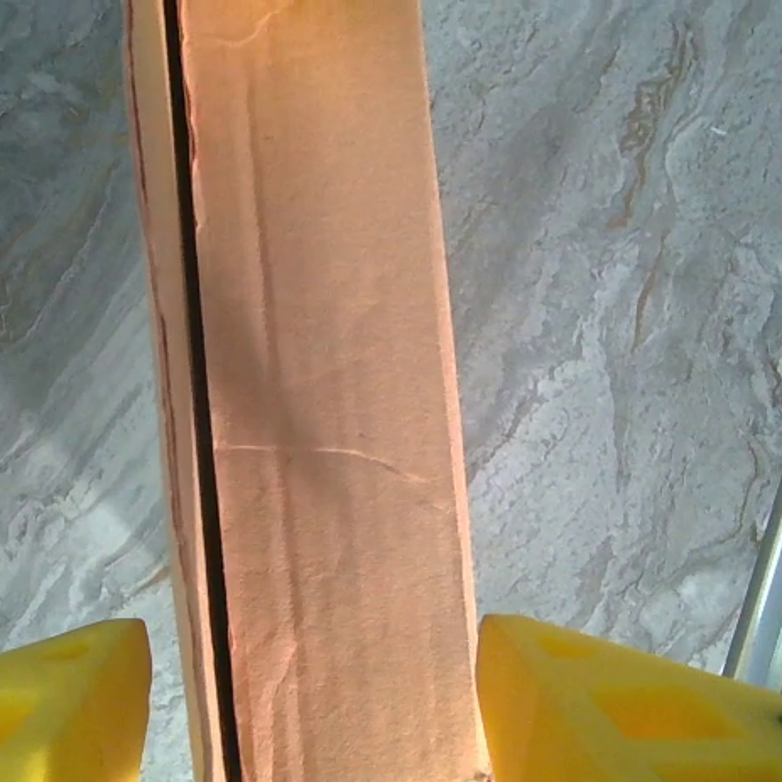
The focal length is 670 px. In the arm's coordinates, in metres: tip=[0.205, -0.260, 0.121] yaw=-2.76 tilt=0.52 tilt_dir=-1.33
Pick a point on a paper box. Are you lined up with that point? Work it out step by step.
Paper box: pixel (311, 372)
Spot straight below the gripper: (307, 641)
Gap right in the picture: about 0.000 m
Gap up in the picture: about 0.041 m
Picture right, in the arm's axes = (cos(yaw), sin(yaw)) = (cos(-2.76), sin(-2.76)) = (-0.928, -0.372)
Picture up, in the arm's axes = (-sin(yaw), cos(yaw)) = (0.372, -0.928)
Move = gap right * picture right + gap up * picture up = 0.000 * (-0.928, -0.372) + 0.041 * (0.372, -0.928) = (0.015, -0.038) m
Target = tip + move = (0.205, -0.260) + (0.015, -0.038) = (0.220, -0.298) m
Length of the move = sqrt(0.015^2 + (-0.038)^2) = 0.041 m
Lined up (within 0.02 m)? 0.041 >= 0.02, so no
